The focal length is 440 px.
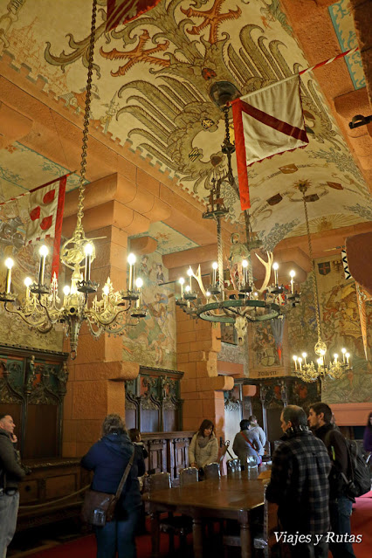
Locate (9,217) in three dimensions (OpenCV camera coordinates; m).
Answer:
(-2.58, -0.89, 6.35)

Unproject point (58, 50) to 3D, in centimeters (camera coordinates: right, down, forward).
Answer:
(-133, -239, 455)

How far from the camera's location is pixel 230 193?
7805mm

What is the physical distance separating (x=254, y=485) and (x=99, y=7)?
4992 mm

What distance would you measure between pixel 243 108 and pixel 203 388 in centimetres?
631

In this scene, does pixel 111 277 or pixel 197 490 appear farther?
pixel 111 277

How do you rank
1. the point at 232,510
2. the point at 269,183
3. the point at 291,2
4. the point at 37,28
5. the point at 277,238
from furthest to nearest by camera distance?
1. the point at 277,238
2. the point at 269,183
3. the point at 37,28
4. the point at 232,510
5. the point at 291,2

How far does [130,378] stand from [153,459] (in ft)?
8.19

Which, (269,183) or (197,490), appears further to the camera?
(269,183)

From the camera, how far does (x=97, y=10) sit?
163 inches

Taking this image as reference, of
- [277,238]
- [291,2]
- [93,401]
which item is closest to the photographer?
[291,2]

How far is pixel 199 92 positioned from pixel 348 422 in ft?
28.3

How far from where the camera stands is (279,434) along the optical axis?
11297 mm

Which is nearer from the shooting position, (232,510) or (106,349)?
(232,510)

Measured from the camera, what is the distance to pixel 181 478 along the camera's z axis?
4918mm

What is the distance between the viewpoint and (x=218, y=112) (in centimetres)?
594

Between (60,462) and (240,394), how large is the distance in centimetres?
666

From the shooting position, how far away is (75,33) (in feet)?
14.5

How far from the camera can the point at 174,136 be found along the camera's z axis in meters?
6.26

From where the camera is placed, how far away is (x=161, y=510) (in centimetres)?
388

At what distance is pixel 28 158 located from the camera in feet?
19.2

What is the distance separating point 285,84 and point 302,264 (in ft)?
24.5

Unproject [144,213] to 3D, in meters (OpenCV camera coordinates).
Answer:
(-0.64, -1.01, 6.73)
